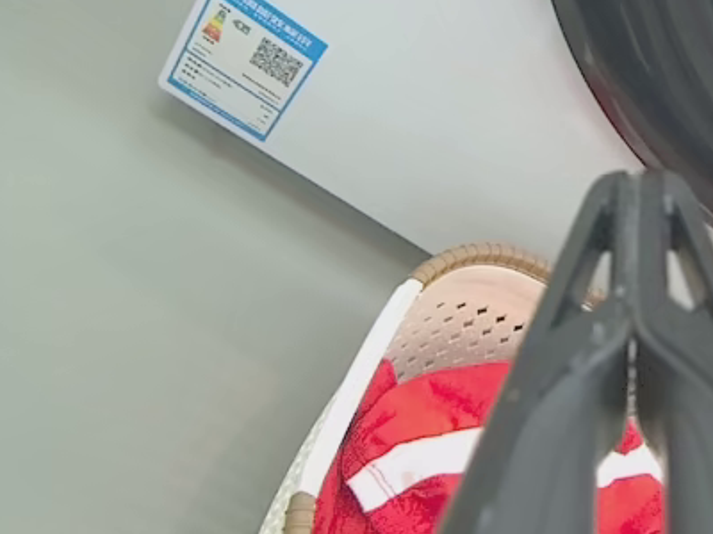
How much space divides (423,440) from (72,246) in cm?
23.5

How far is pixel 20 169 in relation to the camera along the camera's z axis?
57.8 cm

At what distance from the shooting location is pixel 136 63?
2.110 ft

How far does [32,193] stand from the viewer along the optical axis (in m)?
0.576

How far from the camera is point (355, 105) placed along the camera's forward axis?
0.534m

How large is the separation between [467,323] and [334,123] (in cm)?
14.8

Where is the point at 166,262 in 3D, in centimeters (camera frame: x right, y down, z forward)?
(-11.0, -0.5, 58.7)

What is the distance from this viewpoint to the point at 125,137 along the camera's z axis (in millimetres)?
614

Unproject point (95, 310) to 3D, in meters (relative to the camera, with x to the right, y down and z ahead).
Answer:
(-0.141, 0.022, 0.558)

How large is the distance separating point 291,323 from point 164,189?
11.7cm

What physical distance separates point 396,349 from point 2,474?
0.673 feet

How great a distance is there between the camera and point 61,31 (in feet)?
2.075

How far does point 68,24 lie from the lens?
2.090ft

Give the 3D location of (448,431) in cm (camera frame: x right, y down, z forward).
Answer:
(5.2, 9.3, 50.8)

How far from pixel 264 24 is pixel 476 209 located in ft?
0.549

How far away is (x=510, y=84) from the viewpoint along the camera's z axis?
47.1cm

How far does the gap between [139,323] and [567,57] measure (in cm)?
29.4

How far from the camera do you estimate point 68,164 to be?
23.31 inches
